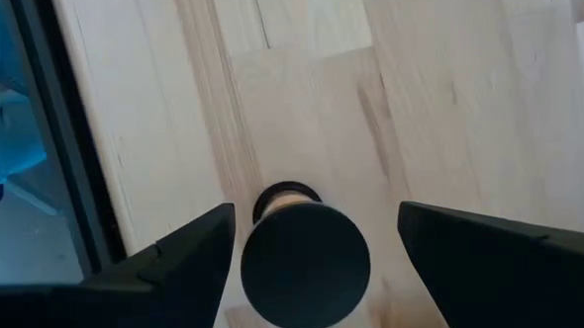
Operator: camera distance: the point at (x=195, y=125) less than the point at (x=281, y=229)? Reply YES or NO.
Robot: NO
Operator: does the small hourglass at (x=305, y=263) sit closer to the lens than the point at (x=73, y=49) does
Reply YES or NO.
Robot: YES
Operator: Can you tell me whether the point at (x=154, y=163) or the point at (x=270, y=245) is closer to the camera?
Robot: the point at (x=270, y=245)
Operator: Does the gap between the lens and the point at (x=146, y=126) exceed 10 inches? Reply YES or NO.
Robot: NO
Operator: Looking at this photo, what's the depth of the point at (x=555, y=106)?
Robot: 8.7 inches
